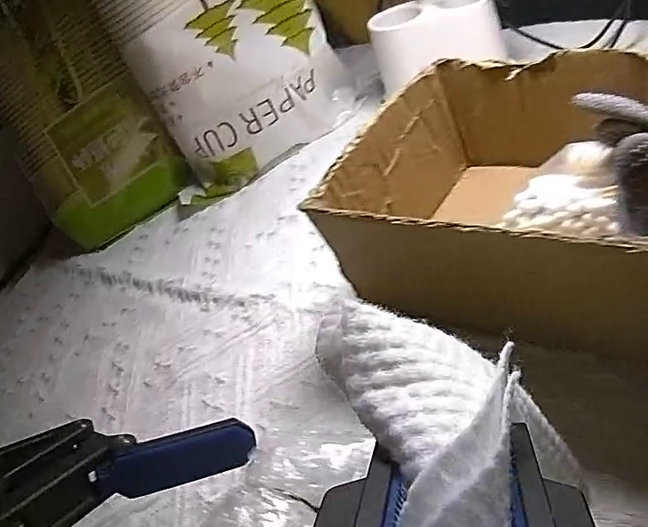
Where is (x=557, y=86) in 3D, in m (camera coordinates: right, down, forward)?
(0.110, -0.088, 0.238)

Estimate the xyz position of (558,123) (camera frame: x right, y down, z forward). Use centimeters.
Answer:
(11.5, -7.2, 25.0)

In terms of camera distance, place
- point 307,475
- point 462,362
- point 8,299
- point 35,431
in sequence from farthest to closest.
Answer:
point 8,299
point 35,431
point 307,475
point 462,362

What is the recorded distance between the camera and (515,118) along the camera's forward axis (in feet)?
0.87

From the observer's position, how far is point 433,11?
0.35 metres

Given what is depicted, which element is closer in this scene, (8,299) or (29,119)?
(29,119)

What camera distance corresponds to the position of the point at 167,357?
0.30m

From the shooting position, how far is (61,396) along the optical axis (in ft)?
1.05

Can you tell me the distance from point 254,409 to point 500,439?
0.562 ft

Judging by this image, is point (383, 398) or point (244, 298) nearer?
point (383, 398)

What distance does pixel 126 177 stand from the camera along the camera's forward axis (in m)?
0.42

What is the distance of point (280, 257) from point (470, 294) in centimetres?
14.9

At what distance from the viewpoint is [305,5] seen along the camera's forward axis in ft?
1.18

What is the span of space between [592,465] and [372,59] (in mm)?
443

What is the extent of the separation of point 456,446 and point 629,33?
16.29 inches

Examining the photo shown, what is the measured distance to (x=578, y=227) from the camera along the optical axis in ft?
0.60

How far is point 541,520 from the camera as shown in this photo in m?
0.08

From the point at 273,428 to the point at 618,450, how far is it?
5.49 inches

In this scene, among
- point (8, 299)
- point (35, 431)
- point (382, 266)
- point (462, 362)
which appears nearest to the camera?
point (462, 362)

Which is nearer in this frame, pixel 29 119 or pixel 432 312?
pixel 432 312

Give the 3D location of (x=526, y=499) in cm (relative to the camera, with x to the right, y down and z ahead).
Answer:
(3.3, 4.0, 8.1)

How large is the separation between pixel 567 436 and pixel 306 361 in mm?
123

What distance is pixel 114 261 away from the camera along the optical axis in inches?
16.33
